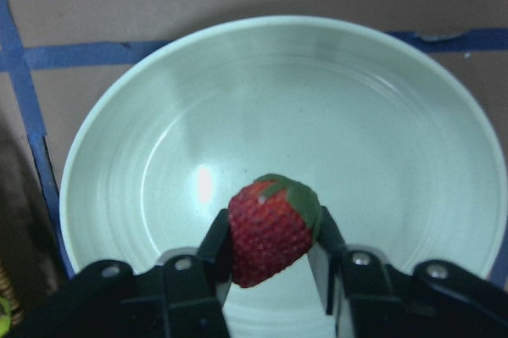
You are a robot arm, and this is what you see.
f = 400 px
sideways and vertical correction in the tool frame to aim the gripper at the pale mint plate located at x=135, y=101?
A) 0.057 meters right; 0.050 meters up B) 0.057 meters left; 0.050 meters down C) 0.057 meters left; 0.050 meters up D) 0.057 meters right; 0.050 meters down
C) 0.057 meters left; 0.050 meters up
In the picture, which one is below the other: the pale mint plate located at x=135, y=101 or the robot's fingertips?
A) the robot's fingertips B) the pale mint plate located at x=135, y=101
A) the robot's fingertips
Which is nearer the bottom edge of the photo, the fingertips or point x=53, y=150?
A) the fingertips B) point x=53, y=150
A) the fingertips
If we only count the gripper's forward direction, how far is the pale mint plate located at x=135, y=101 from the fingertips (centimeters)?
1.5 centimeters
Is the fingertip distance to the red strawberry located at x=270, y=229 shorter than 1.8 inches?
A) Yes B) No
A) Yes
